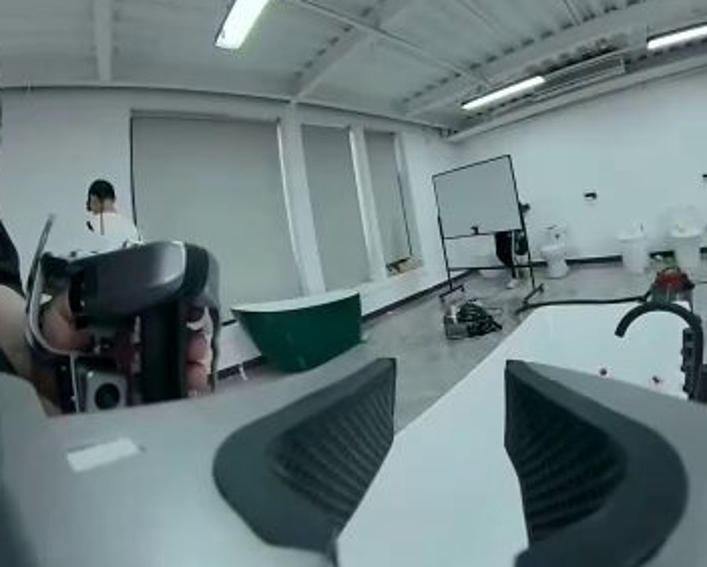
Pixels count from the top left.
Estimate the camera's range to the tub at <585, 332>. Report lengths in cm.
126.8 centimetres

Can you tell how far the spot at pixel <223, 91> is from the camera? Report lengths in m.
2.805 metres

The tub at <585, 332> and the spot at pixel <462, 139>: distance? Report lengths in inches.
200.1 inches

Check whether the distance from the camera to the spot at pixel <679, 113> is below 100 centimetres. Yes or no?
No

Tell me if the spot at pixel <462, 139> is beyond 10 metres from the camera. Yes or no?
No

